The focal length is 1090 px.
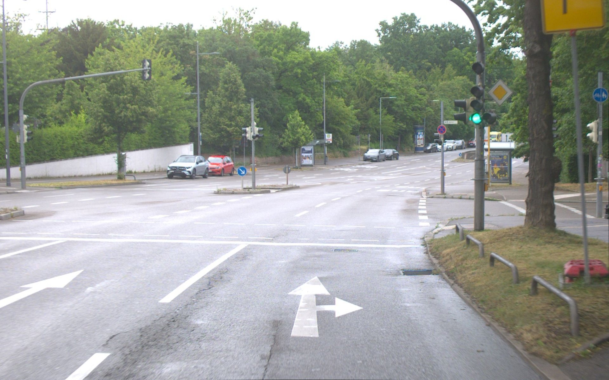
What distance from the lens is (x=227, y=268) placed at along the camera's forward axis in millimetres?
15431

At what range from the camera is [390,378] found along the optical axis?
793 centimetres

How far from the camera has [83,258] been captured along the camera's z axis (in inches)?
655

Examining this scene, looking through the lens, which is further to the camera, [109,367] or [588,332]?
[588,332]

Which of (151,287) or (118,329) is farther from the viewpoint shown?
(151,287)

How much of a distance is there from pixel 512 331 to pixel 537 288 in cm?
151

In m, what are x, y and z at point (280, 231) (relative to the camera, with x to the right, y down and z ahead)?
(-0.48, 0.98, 23.37)

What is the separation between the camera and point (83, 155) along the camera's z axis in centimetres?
7264

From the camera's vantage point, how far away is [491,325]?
414 inches

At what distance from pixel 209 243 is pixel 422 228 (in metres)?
7.44

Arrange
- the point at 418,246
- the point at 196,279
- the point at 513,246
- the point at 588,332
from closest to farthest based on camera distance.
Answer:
the point at 588,332, the point at 196,279, the point at 513,246, the point at 418,246

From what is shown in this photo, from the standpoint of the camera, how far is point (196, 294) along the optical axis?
12505 millimetres

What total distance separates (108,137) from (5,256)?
4973 cm

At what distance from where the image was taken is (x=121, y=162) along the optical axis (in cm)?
7893

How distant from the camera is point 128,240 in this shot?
20435mm

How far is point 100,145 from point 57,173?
6732mm

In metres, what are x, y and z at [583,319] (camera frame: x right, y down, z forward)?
(2.31, 1.08, 8.91)

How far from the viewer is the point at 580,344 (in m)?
8.85

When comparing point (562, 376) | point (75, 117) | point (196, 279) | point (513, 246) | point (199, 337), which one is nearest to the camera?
point (562, 376)

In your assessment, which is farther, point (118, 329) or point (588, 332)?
point (118, 329)

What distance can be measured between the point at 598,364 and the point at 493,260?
6.43 m

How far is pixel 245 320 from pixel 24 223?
1503cm

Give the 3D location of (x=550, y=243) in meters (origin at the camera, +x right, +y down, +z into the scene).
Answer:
(3.73, 0.86, 16.33)
